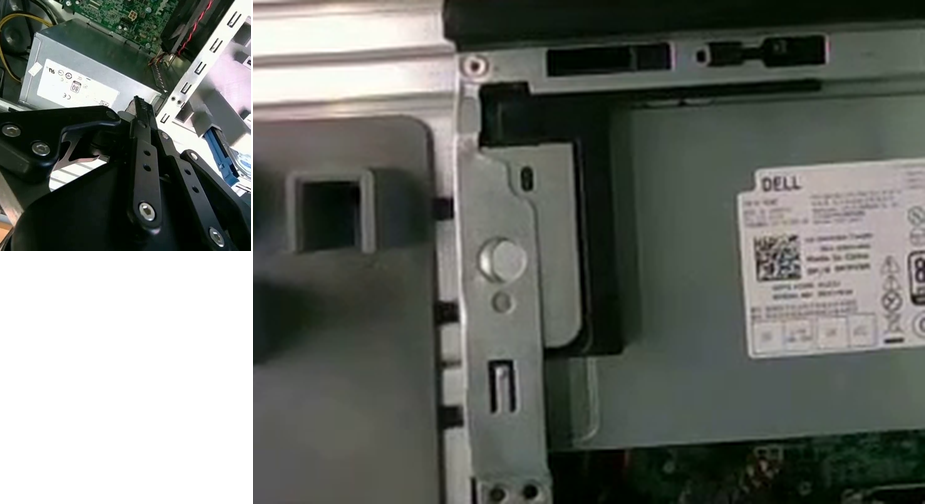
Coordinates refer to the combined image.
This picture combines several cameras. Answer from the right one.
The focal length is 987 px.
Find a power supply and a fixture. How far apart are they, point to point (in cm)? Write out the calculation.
Power supply: pixel (871, 267), depth ≈ 22.2 cm
Fixture: pixel (373, 356), depth ≈ 37.0 cm
Difference across the image ≈ 16.6 cm
Depth difference = 37.0 - 22.2 = 14.8 cm
Distance = sqrt(difference across the image^2 + depth difference^2) = sqrt(16.6^2 + 14.8^2) = 22.2 cm
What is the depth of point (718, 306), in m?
0.221
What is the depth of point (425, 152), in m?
0.374
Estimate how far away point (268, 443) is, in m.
0.367
